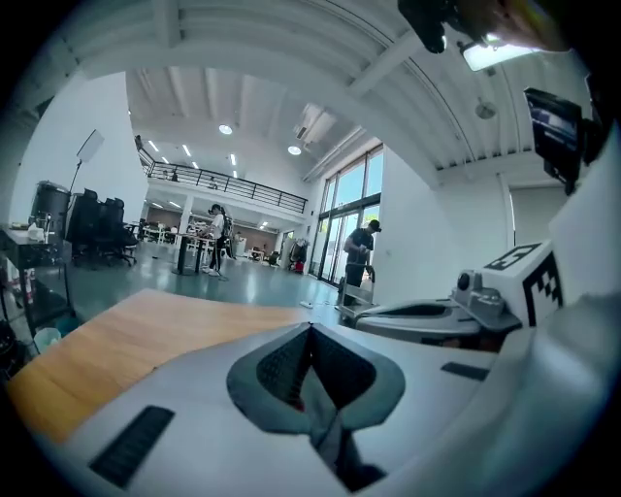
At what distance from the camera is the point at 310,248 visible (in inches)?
235.71

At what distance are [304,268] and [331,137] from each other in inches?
203.95

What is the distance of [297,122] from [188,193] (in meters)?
4.96

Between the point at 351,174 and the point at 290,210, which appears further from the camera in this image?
the point at 290,210

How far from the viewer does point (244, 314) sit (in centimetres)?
71.2

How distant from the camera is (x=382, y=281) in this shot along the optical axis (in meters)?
2.67

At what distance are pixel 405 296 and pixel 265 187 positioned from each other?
6.33 metres

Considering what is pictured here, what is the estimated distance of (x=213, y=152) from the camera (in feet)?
16.90

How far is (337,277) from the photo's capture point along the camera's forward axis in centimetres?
448.8

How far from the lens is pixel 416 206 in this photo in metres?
2.25

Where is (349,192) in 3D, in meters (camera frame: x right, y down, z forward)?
(1.372, -1.953, 4.660)

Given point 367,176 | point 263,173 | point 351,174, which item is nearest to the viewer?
point 367,176

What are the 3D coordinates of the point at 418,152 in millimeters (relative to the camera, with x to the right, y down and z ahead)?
(1542, -1375, 1546)

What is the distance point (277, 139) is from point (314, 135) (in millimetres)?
1773

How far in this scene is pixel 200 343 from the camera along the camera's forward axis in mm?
401

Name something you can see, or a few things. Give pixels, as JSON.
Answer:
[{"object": "tabletop", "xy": [127, 341]}]

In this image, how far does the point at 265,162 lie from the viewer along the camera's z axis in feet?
19.20

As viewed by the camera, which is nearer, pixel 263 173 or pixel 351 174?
pixel 351 174
